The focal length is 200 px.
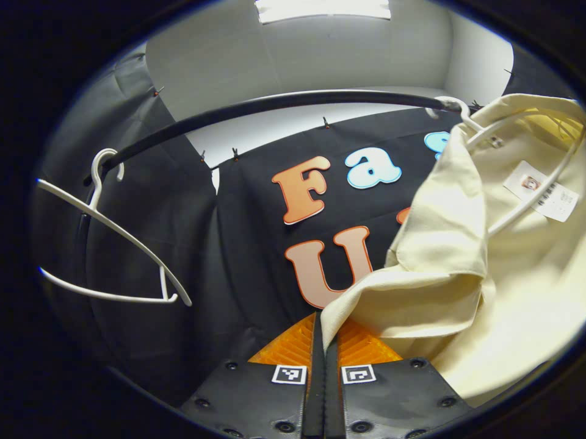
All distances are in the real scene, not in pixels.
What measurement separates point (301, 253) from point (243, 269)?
10.54 inches

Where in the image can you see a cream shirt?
[522,292]

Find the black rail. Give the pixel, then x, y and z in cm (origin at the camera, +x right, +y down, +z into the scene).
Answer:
(264, 105), at (-3.2, -12.1, 15.4)

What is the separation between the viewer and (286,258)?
77.0cm

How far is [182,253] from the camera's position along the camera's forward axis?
1.995ft

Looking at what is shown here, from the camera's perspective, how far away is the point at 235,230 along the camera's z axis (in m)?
0.891

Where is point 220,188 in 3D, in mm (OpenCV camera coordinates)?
(-421, -196, 1049)

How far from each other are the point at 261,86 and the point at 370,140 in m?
1.403

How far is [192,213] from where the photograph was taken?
0.766 meters

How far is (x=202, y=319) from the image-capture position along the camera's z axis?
1.826ft

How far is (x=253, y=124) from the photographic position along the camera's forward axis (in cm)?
147.6

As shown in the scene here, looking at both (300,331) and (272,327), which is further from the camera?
(272,327)

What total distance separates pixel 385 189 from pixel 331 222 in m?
0.263

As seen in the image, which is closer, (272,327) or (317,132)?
(272,327)

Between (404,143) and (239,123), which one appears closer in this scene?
(404,143)

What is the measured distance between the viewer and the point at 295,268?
0.731 m

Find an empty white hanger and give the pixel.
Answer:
(112, 244)

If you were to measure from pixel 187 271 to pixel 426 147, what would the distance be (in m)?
1.119

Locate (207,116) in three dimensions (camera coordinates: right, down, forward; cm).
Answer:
(-8.9, -11.3, 15.4)

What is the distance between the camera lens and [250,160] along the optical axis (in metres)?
1.078
